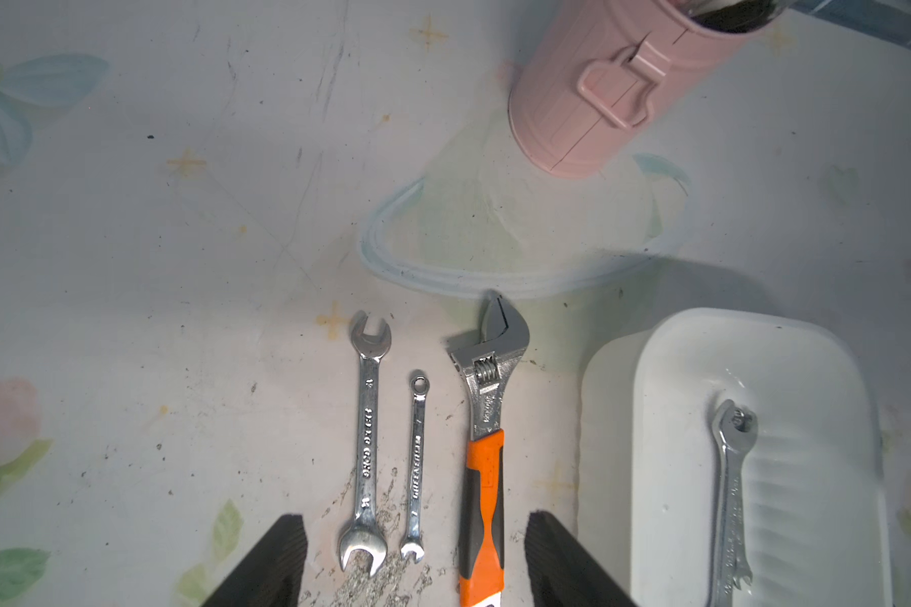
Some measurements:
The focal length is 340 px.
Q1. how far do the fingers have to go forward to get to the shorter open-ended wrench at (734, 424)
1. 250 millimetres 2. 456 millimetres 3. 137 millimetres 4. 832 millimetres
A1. 3

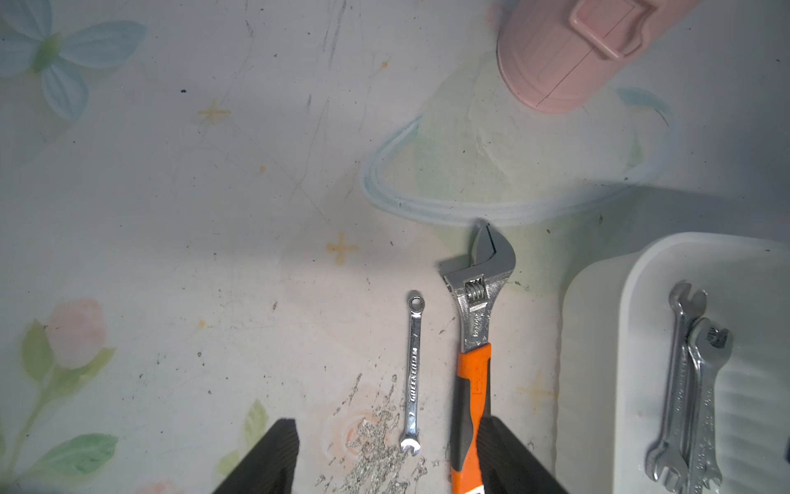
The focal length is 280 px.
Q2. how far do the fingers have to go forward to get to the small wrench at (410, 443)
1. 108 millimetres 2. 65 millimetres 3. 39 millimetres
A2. 2

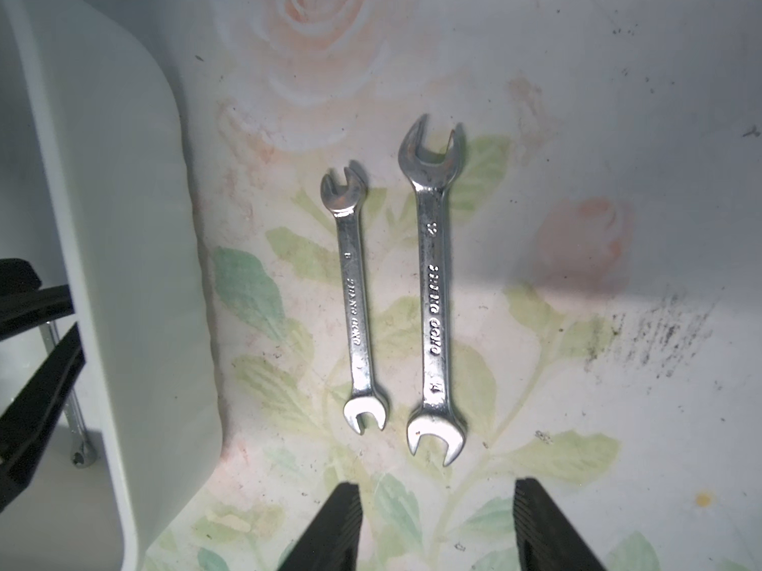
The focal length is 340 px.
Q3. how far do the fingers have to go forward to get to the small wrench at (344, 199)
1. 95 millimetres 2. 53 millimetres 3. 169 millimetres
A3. 1

